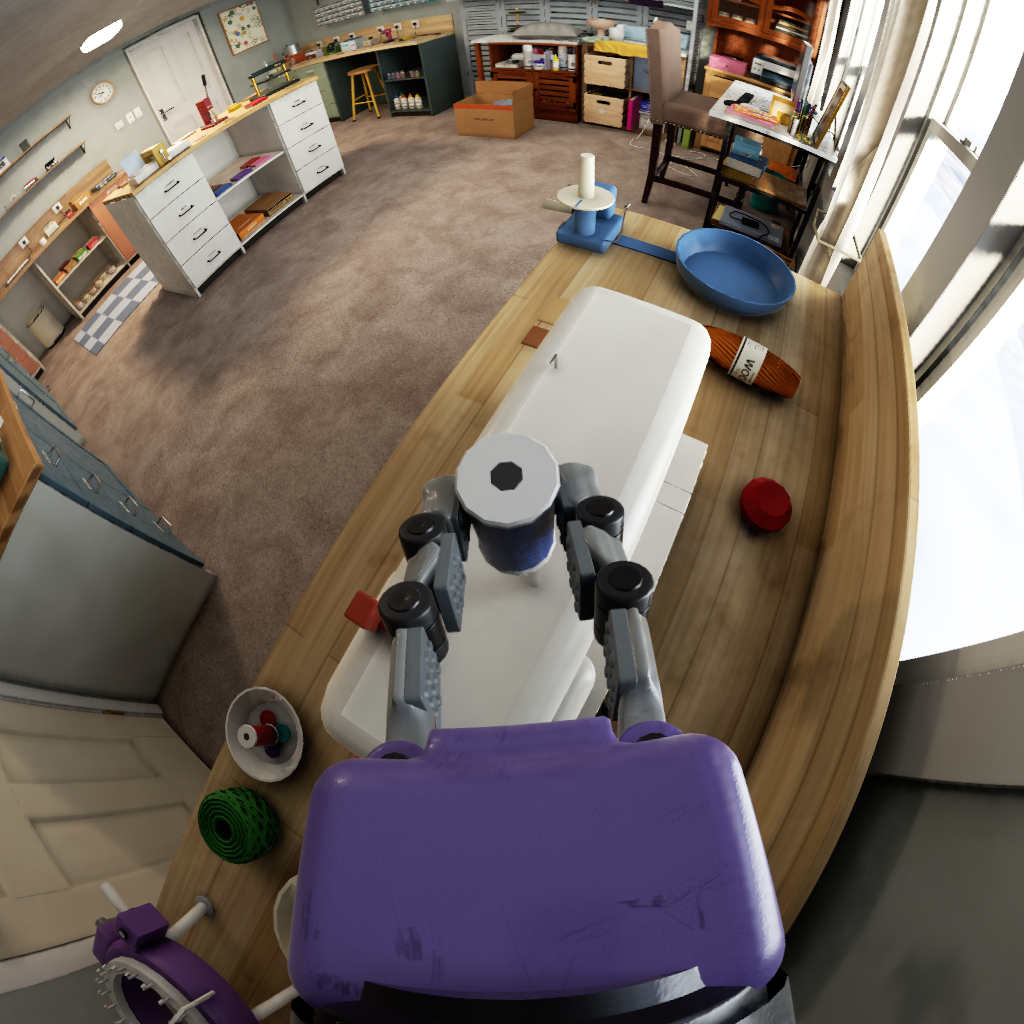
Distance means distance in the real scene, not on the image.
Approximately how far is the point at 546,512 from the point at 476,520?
19mm

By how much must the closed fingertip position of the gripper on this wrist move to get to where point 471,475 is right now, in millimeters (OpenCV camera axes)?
(-11, -12, -9)

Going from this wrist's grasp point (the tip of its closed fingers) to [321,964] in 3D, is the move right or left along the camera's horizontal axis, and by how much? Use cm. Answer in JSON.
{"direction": "left", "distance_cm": 2.2}

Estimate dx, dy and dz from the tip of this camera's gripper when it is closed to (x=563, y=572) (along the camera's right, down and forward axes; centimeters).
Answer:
(2.6, 2.9, 9.5)

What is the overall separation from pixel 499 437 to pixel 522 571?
0.054 m

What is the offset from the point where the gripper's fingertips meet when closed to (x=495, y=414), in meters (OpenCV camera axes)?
(-0.010, -0.063, 0.144)

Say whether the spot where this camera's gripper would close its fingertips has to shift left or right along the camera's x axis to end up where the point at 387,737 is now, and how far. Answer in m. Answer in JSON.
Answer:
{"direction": "left", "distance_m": 0.023}

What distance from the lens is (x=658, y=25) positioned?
3.606ft

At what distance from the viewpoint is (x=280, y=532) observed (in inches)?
54.84

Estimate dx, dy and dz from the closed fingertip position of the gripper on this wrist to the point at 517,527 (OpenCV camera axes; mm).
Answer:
(1, 2, -11)

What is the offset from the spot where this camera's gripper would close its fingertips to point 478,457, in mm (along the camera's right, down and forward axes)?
(-9, -17, -7)

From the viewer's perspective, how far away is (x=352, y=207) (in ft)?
7.298

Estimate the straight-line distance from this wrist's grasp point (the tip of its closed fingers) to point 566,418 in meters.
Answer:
0.146

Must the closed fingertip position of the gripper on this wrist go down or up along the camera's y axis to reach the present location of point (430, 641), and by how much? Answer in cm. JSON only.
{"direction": "down", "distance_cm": 2.5}

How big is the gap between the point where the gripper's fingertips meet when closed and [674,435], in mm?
172

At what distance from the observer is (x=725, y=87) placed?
5.954 feet

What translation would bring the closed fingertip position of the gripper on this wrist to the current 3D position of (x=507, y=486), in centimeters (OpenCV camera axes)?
(-0.1, -0.9, -1.2)

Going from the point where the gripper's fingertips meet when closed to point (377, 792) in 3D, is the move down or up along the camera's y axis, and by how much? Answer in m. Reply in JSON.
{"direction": "down", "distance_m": 0.035}

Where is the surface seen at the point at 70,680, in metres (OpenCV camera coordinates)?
(-1.316, 0.502, 0.801)

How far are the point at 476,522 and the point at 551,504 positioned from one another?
0.022 meters
